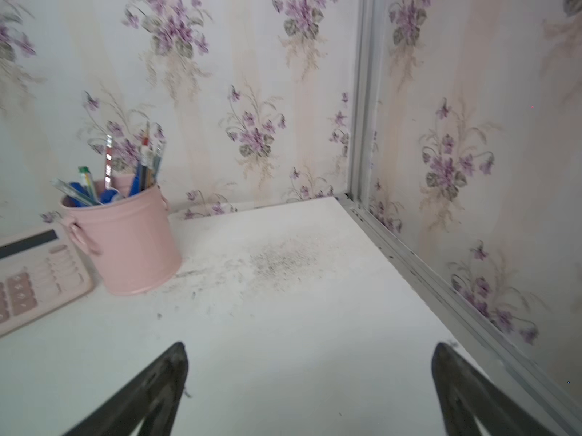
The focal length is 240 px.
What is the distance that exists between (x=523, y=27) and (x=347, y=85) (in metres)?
0.299

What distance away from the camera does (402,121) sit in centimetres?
40.9

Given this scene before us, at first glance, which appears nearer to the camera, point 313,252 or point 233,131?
point 313,252

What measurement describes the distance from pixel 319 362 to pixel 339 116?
0.447 m

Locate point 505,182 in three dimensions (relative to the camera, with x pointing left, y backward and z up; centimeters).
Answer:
(-24.2, -26.4, 3.8)

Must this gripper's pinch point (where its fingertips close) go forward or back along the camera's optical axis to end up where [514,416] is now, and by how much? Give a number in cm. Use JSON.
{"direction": "back", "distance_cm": 3.6}

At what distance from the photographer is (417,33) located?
36.0 centimetres

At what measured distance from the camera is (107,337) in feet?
0.877

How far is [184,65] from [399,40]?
36.1 centimetres

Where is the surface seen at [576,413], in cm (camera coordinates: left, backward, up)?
(-26.1, -21.2, -16.7)

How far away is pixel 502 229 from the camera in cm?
27.3

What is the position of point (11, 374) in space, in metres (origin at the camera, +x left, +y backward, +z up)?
(0.259, -0.240, -0.135)

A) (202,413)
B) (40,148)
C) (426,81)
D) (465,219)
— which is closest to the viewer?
(202,413)

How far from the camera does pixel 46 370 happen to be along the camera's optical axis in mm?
241

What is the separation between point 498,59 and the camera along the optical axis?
0.259m

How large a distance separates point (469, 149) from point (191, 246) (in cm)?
41.8

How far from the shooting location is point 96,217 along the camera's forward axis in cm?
28.6

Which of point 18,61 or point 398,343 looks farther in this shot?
point 18,61

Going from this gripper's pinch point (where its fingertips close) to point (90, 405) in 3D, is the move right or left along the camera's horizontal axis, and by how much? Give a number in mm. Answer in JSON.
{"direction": "left", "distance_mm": 172}

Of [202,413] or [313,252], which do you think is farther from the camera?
[313,252]

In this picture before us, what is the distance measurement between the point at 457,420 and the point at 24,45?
593 mm

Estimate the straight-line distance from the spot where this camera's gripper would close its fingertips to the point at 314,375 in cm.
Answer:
15.3

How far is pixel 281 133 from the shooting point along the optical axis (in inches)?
19.89

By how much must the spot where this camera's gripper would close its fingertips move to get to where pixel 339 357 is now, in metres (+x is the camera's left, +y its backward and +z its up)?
(-0.042, -0.140, -0.076)

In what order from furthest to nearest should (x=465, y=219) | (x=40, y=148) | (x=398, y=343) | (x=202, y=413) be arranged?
(x=40, y=148)
(x=465, y=219)
(x=398, y=343)
(x=202, y=413)

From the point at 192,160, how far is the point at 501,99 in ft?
1.579

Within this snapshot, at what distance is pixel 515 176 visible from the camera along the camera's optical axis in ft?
0.831
